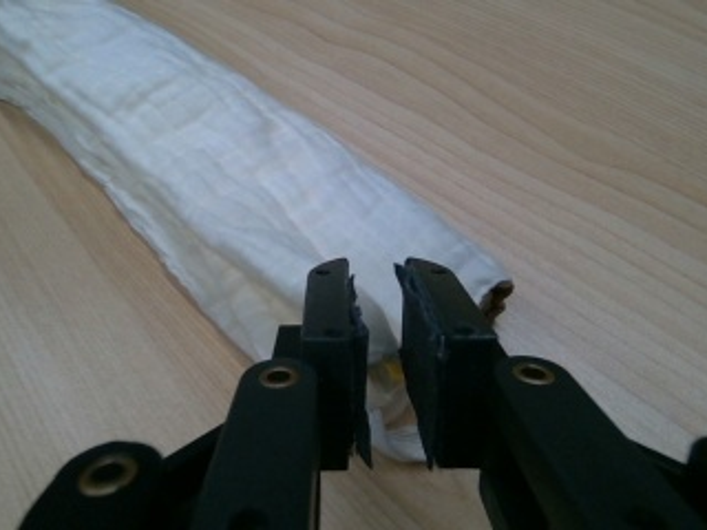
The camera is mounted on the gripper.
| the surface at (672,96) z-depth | 19.8 cm |
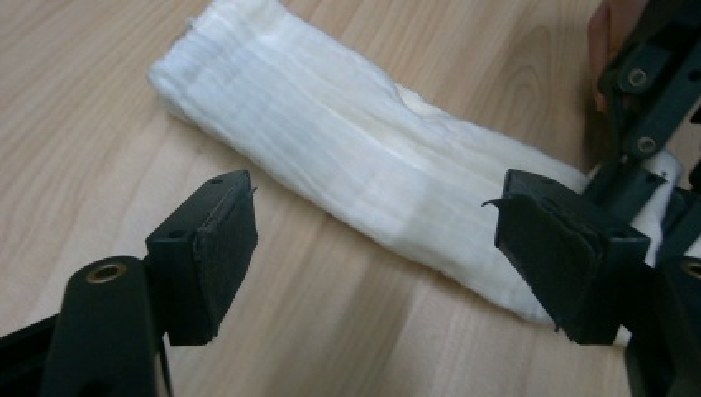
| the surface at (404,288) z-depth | 13.5 cm |
